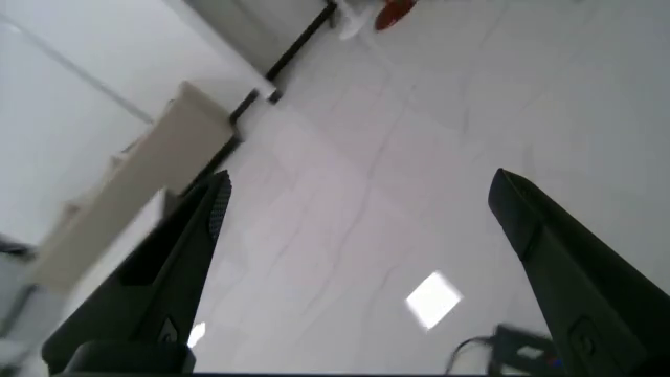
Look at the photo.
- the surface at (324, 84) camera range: 2.72 meters
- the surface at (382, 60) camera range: 2.29 meters
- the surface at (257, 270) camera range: 1.78 meters
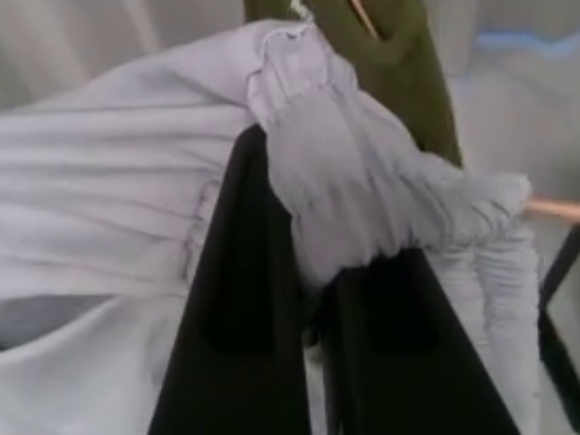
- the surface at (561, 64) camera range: 1.55 meters
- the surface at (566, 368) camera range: 1.19 meters
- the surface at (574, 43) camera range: 1.58 meters
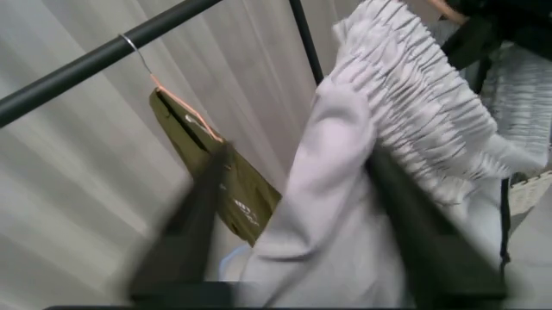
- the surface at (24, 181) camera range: 0.82 meters
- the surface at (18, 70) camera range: 0.72 meters
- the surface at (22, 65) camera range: 0.72 meters
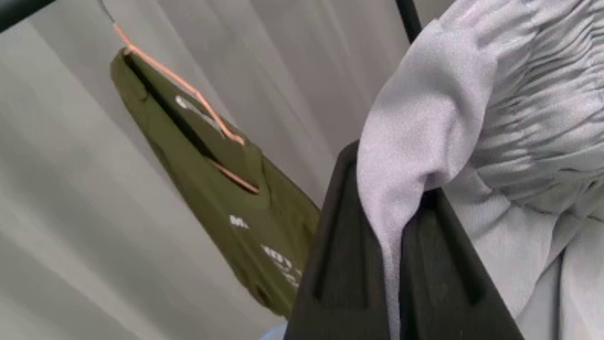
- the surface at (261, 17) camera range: 1.13 meters
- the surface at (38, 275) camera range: 1.05 meters
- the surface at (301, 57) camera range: 1.23 meters
